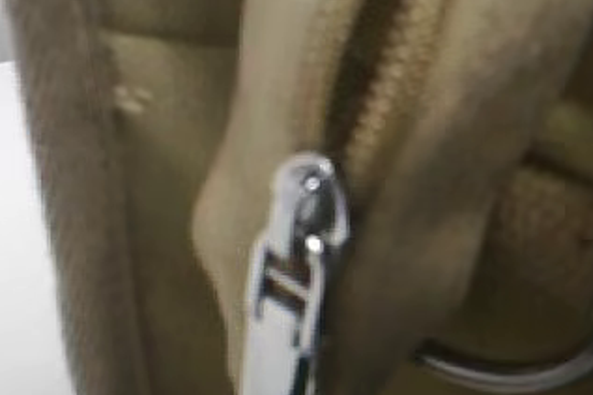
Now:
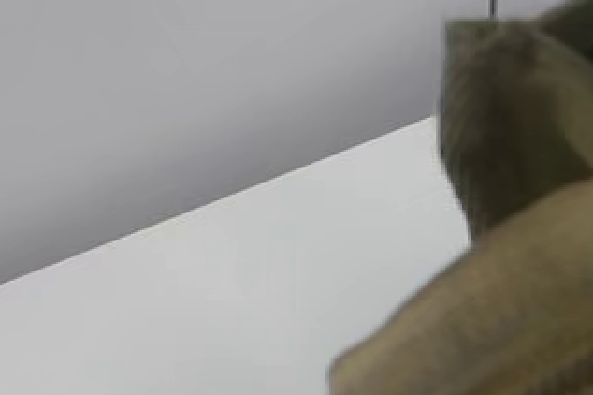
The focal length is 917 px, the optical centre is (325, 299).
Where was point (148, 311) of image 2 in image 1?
out of view
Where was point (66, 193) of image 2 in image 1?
out of view
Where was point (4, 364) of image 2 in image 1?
out of view
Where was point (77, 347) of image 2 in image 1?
out of view
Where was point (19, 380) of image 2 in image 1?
out of view
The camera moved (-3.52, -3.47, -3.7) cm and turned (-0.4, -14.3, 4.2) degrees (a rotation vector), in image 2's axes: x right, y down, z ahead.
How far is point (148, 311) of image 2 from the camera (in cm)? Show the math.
Match in image 1: out of view, so can't triangulate
Depth by eye: about 40.0 cm
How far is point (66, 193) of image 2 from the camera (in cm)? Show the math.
Match in image 1: out of view, so can't triangulate
Depth by eye: about 45.9 cm
